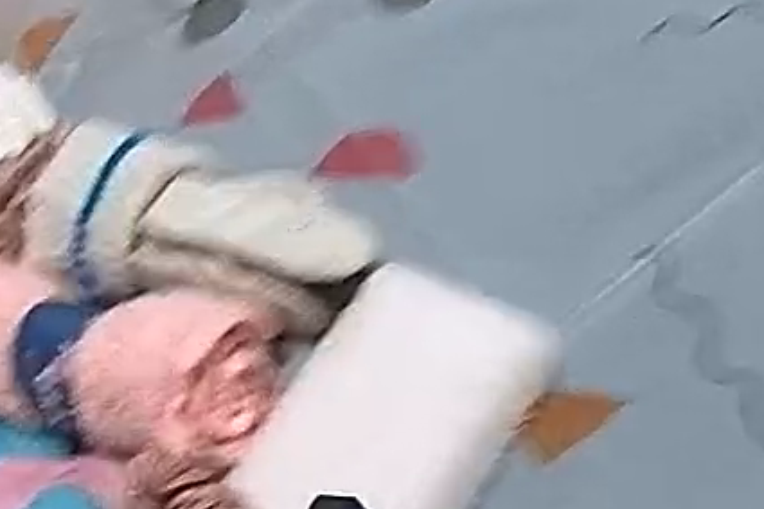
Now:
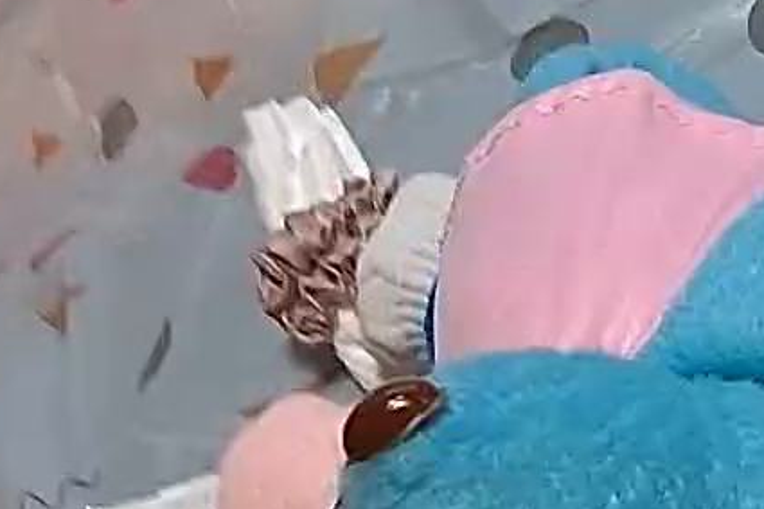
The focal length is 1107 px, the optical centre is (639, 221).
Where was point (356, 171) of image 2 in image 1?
[41, 127]
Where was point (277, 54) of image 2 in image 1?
out of view
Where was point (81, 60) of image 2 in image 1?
out of view
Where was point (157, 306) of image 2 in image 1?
out of view
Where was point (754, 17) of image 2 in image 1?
out of view
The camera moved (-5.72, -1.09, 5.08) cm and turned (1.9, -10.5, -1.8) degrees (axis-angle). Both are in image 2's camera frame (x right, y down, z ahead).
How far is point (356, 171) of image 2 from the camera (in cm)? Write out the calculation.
Match in image 1: (41, 127)
Lens distortion: too large to triangulate
Estimated depth ~ 32.5 cm
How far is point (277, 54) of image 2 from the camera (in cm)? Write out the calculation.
Match in image 1: out of view, so can't triangulate
Estimated depth ~ 43.7 cm
